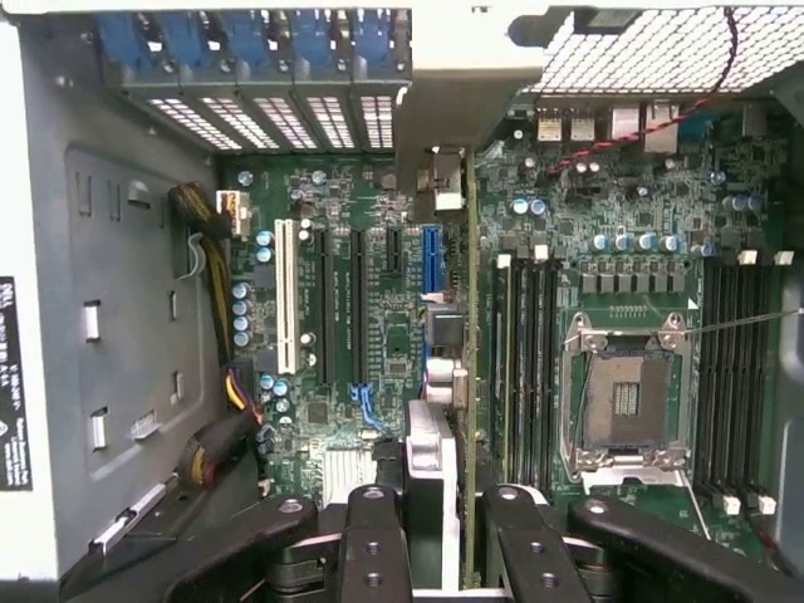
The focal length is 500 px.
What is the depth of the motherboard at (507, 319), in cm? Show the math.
Actual span ≈ 32.0 cm
Edge pixels: (233, 301), (777, 338)
Apparent span = √((777 - 233)² + (338 - 301)²) = 545 px
Depth = focal length × actual span / apparent span = 500 × 32.0 / 545 = 29.4 cm
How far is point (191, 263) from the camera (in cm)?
24.4
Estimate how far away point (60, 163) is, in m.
0.153
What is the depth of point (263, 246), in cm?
28.1
